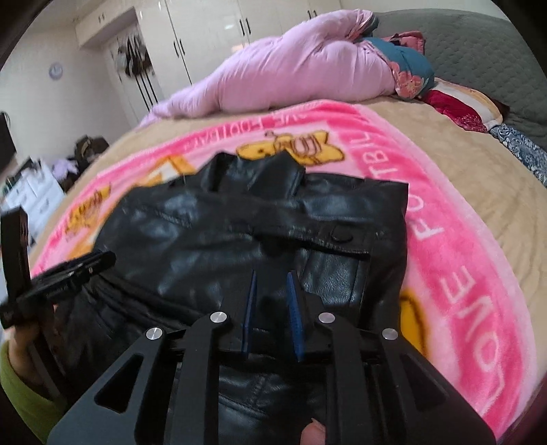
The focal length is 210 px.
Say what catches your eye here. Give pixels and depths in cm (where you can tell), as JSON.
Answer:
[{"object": "glossy black leather jacket", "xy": [260, 240], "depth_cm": 18.8}, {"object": "pink cartoon-print fleece blanket", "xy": [455, 246]}]

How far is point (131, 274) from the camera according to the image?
200 millimetres

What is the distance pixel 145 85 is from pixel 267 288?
3590 mm

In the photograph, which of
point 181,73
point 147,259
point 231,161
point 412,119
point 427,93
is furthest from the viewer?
point 181,73

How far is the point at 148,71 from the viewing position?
2.068m

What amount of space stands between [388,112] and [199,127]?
69.6cm

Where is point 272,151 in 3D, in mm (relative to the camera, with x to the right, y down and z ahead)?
(2, -144, 393)

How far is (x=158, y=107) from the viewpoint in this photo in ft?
4.140

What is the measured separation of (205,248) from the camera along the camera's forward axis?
20.8cm

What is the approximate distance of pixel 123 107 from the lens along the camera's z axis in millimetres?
2400

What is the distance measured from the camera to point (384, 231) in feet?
0.572

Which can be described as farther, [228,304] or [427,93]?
[427,93]

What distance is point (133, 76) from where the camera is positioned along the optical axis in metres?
2.050

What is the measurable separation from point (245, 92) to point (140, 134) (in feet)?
3.060

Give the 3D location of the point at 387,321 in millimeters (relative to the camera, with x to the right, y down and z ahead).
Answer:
(84, 70, 125)

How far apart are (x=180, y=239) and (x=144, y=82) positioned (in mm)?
3464

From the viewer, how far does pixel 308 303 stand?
0.289 ft

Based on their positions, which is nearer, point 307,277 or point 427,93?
point 307,277
